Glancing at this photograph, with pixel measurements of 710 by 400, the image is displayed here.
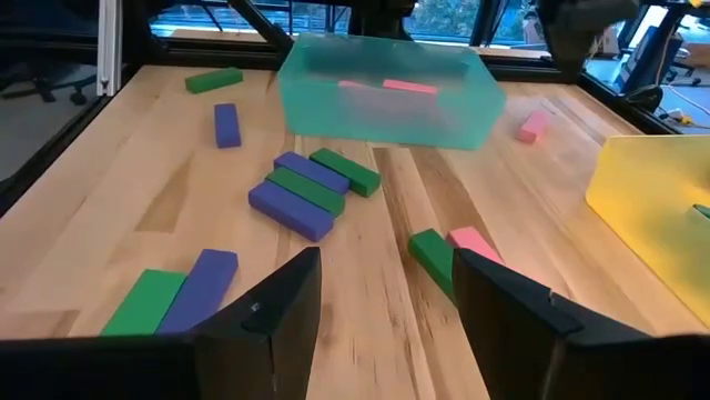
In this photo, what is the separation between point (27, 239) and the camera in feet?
0.885

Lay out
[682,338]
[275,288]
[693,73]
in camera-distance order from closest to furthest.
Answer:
[682,338], [275,288], [693,73]

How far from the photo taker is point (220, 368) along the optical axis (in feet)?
0.135

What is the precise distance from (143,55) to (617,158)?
0.619 metres

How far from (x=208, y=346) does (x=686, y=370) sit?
0.053 meters

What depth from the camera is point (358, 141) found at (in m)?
0.423

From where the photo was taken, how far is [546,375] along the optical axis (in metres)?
0.064

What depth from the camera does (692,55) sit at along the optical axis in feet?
10.498

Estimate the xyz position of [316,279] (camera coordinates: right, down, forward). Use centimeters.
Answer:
(-1.2, 2.0, 9.3)

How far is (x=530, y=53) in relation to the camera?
2.311 feet

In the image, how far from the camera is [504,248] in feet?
1.019

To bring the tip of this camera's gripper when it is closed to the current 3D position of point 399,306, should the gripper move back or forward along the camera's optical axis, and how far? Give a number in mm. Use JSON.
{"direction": "forward", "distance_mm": 147}

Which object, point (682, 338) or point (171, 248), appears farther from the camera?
point (171, 248)

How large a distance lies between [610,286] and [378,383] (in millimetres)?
209

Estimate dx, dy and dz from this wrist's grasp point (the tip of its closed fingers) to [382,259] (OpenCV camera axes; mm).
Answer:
(6, 29, 179)

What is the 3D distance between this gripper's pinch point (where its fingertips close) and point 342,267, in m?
0.174

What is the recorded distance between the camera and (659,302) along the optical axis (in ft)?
0.919

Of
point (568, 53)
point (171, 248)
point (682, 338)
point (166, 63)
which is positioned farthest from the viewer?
point (166, 63)

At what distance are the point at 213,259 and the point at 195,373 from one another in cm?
23.5

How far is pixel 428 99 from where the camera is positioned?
15.50 inches

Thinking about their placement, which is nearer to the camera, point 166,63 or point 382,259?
point 382,259

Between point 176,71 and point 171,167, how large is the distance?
246 mm

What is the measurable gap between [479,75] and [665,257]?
0.300 m

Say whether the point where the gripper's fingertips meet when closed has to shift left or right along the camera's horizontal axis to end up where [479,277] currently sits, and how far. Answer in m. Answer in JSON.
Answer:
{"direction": "right", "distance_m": 0.018}

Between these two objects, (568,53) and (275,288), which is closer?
(275,288)

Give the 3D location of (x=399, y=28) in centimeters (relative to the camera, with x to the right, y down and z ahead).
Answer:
(5.9, -26.4, 55.2)

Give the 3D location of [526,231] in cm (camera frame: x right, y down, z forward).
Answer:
(15.1, 2.9, 33.0)
